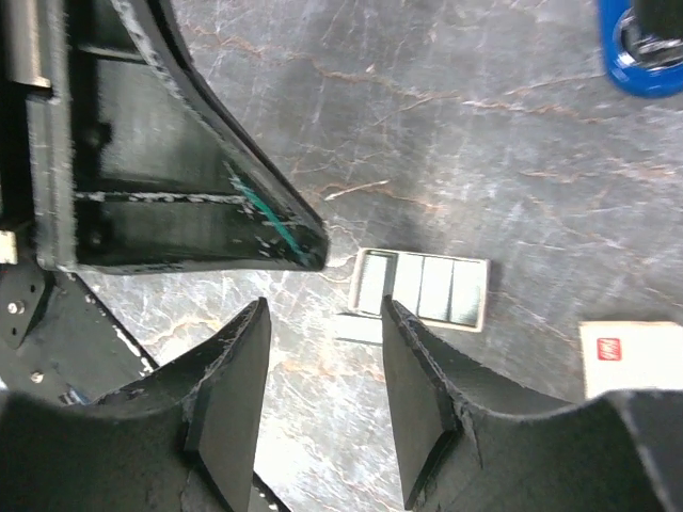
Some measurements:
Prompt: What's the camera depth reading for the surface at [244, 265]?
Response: 0.154 meters

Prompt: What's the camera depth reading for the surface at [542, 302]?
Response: 0.190 meters

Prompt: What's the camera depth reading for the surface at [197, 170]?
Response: 0.140 meters

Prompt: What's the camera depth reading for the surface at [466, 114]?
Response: 0.204 meters

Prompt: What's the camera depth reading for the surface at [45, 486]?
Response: 0.036 meters

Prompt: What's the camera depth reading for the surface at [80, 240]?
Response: 0.129 meters

